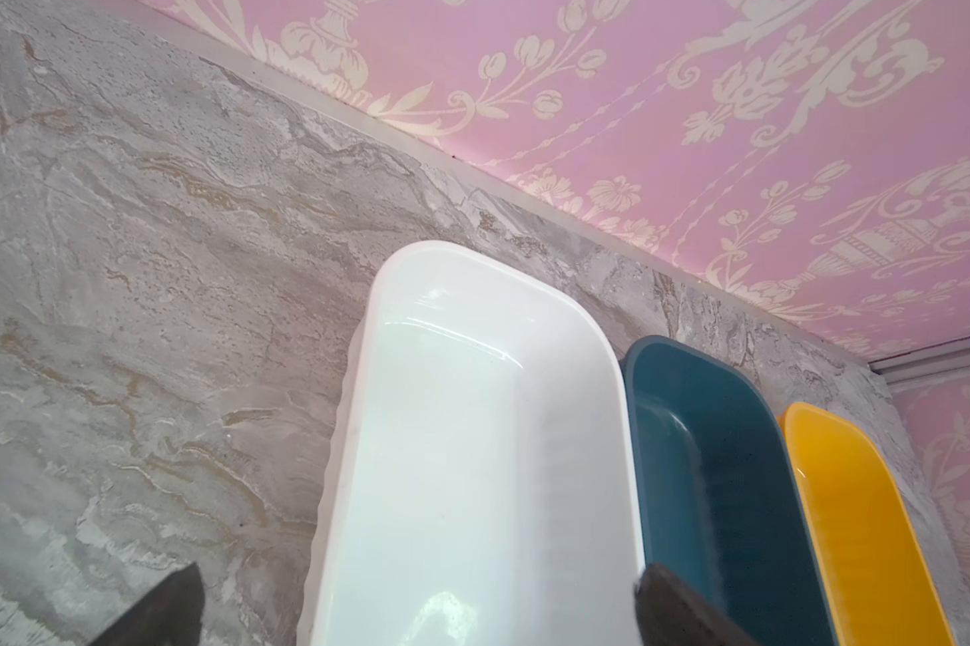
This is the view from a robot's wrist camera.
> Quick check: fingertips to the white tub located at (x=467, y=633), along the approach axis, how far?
Around 8.3 cm to go.
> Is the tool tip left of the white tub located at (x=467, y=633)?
Yes.
